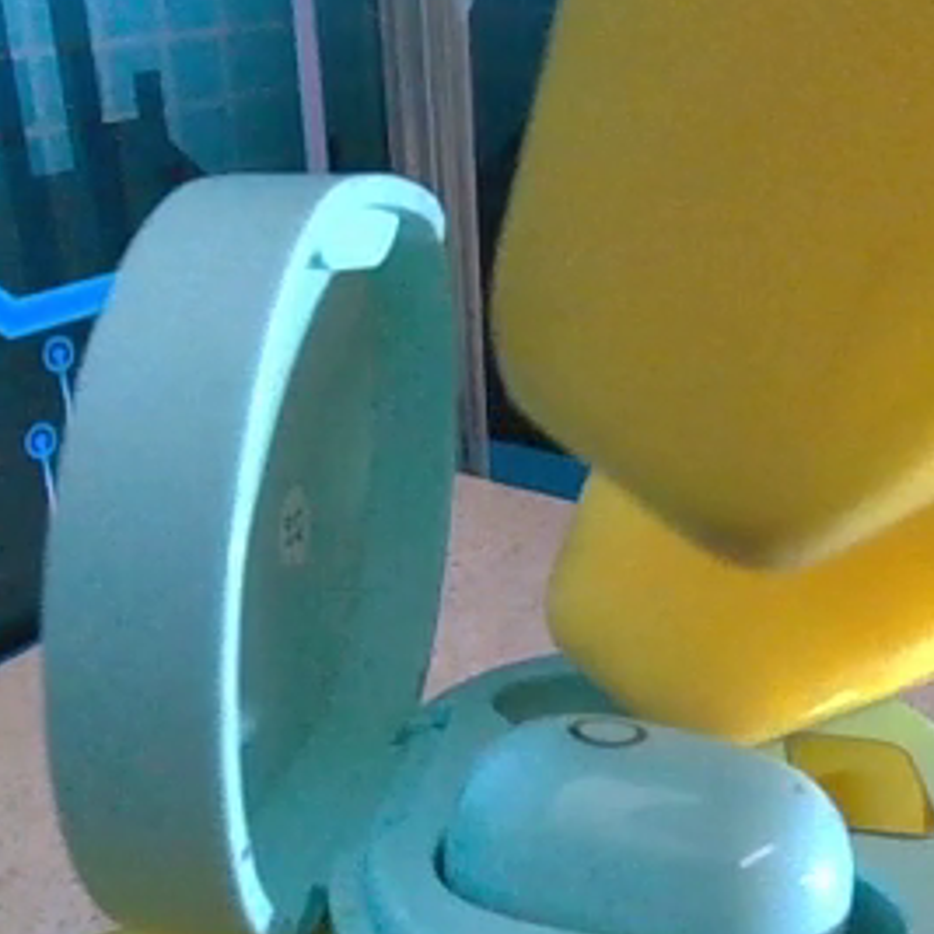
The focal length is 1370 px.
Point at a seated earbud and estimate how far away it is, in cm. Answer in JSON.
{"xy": [694, 848], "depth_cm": 6.7}
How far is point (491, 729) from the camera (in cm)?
8.6
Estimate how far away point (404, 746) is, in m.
0.086
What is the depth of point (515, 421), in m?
0.892
